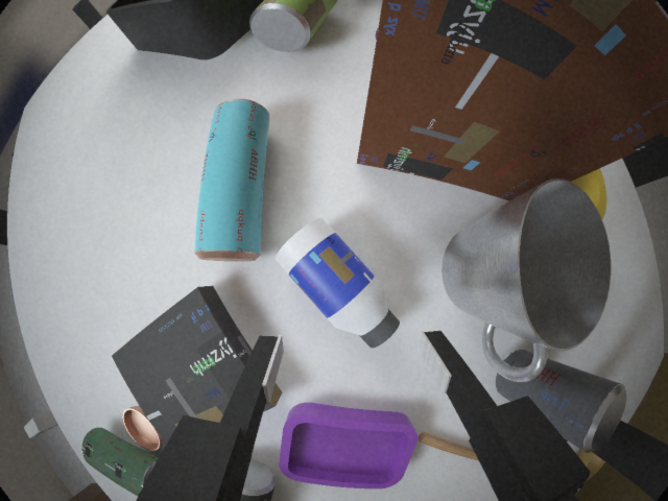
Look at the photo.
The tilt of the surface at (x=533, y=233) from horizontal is 86 deg.
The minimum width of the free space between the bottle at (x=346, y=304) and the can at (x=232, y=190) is 0.014m.
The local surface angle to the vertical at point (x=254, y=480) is 0 deg.
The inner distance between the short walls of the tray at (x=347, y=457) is 0.102m.
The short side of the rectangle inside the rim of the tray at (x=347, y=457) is 0.070m.
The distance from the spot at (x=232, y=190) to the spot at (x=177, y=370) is 0.160m.
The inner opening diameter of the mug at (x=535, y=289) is 0.097m.
